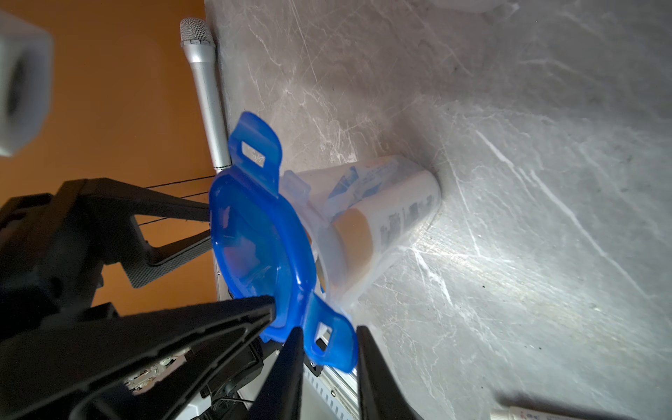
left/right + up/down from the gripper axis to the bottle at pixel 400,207 43 mm right and 21 mm up
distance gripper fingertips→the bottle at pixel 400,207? approx. 82 mm
